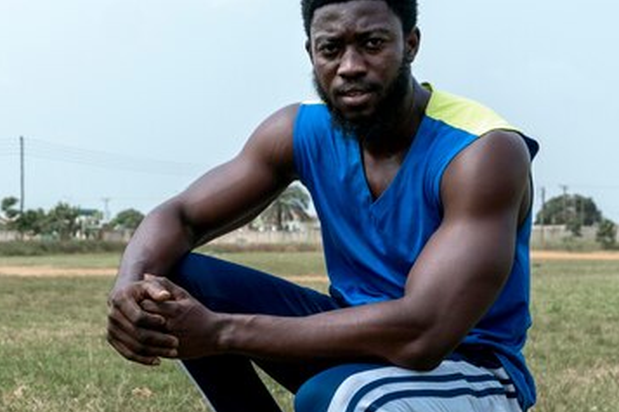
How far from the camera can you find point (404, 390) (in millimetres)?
2713

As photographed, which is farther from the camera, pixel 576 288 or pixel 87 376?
pixel 576 288

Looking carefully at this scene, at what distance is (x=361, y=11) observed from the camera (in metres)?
2.88

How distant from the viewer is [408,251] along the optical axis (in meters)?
2.95

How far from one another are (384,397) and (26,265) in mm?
33159

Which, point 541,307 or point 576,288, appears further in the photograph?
point 576,288

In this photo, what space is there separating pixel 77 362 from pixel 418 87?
481 centimetres

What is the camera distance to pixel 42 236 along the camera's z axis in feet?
247

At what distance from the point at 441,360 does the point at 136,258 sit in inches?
39.8

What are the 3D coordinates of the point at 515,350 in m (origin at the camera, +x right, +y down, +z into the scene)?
(0.61, 0.43, 3.13)

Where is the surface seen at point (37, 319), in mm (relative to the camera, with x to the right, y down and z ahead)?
(-2951, 1230, 11217)

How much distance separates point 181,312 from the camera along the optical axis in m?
2.76

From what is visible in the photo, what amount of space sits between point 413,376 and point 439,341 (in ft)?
0.50

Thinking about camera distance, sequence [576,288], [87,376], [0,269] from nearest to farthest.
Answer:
1. [87,376]
2. [576,288]
3. [0,269]

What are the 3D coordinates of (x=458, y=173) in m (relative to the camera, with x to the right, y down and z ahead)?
(0.38, -0.08, 2.74)

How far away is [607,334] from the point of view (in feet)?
31.2

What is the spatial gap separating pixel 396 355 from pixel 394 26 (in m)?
0.90

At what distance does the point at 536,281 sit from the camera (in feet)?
70.1

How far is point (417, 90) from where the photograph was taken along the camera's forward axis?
10.00 ft

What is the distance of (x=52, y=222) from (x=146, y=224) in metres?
77.1

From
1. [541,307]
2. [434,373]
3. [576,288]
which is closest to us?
[434,373]

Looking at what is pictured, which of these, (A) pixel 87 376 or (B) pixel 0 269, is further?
(B) pixel 0 269

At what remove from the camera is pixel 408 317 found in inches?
104
